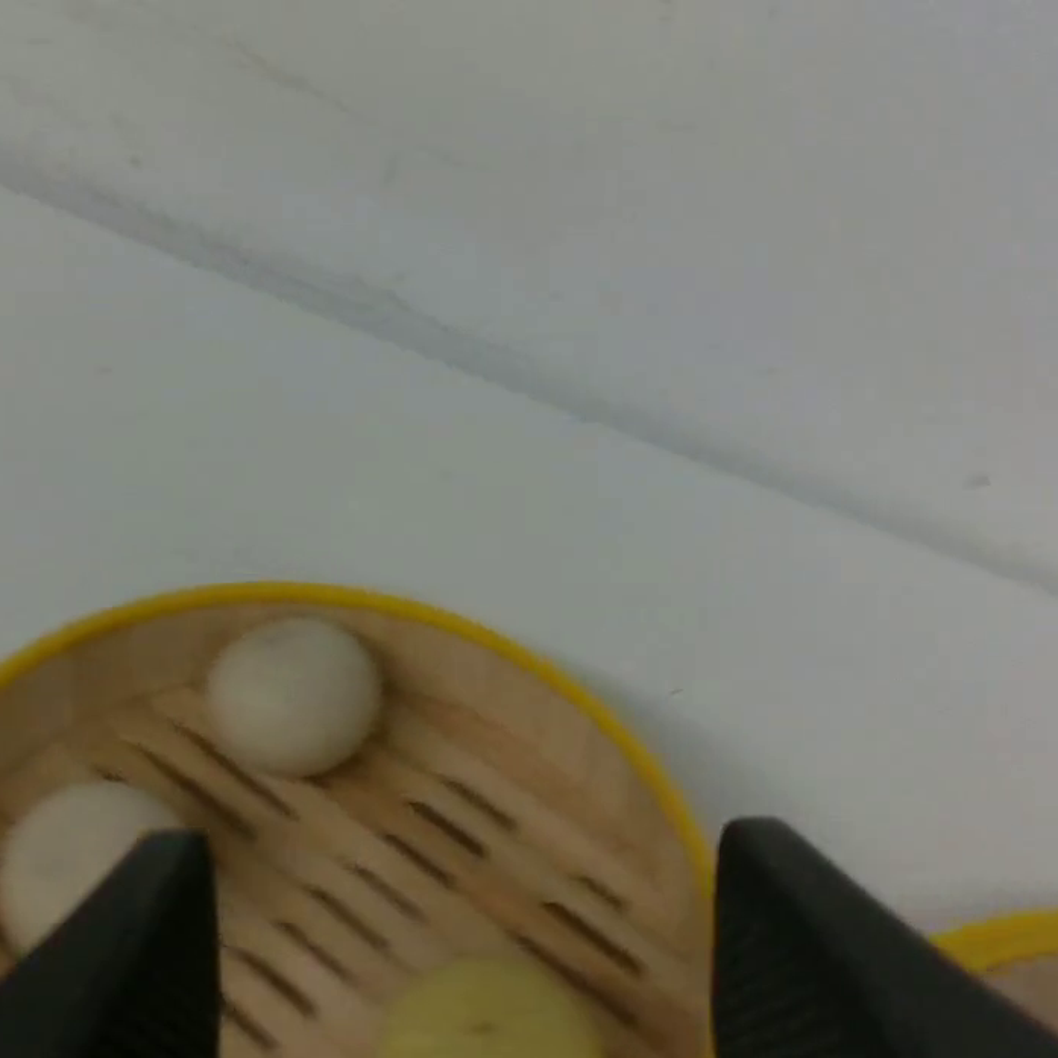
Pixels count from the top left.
**Question:** Width across the off-white bun @ x=295, y=677, please. Tell me briefly.
**Answer:** It's about 5.2 cm across.

